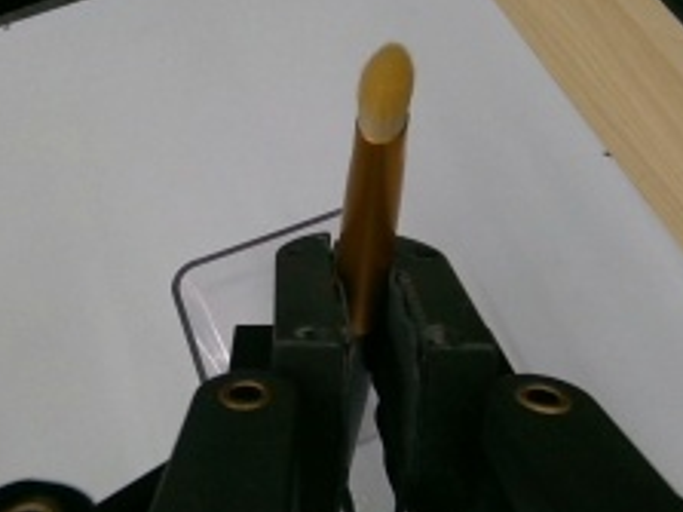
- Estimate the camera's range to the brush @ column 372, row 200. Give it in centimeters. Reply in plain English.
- The camera sees the brush @ column 372, row 200 at a depth of 8.8 centimeters.
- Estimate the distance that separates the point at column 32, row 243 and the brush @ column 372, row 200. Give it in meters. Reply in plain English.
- distance from the point at column 32, row 243 to the brush @ column 372, row 200 is roughly 0.253 meters
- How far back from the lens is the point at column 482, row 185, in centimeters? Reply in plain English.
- The estimated depth of the point at column 482, row 185 from the camera is 31.1 centimeters.
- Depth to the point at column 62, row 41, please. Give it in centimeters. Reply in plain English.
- From the viewpoint of this photo, the point at column 62, row 41 is 34.4 centimeters away.
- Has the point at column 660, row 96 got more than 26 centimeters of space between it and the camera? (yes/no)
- yes
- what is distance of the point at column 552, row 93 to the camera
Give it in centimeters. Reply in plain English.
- Relative to the camera, the point at column 552, row 93 sits at a depth of 33.4 centimeters.
